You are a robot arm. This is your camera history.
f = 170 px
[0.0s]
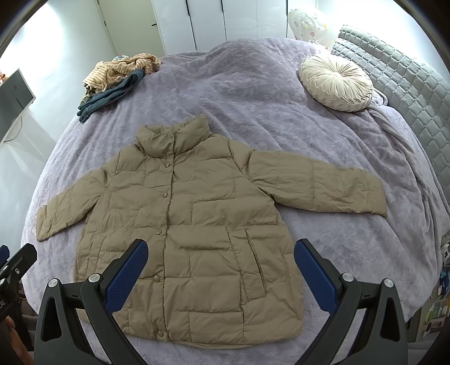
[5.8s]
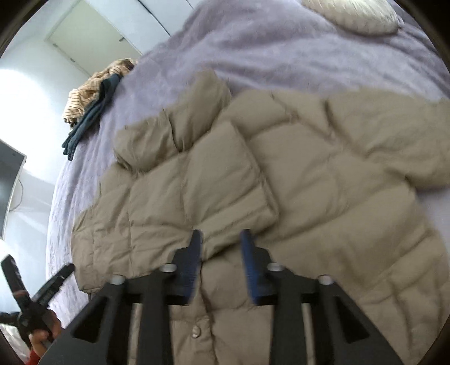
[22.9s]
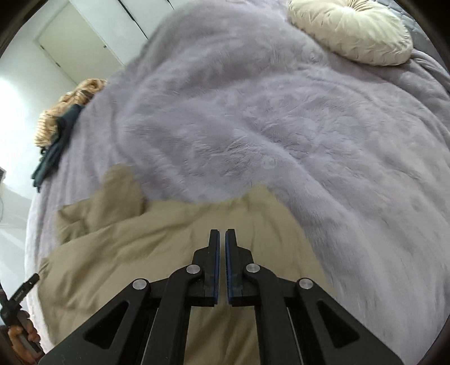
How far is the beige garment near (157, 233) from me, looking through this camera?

16 centimeters

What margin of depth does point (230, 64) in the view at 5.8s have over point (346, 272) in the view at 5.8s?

21 centimeters

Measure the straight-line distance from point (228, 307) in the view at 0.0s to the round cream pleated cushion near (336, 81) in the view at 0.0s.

82 centimeters

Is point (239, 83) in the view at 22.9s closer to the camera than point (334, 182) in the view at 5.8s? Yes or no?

No

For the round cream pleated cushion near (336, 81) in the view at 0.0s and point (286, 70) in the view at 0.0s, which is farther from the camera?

Point (286, 70) in the view at 0.0s

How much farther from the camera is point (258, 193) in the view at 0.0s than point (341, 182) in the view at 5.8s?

24 centimeters

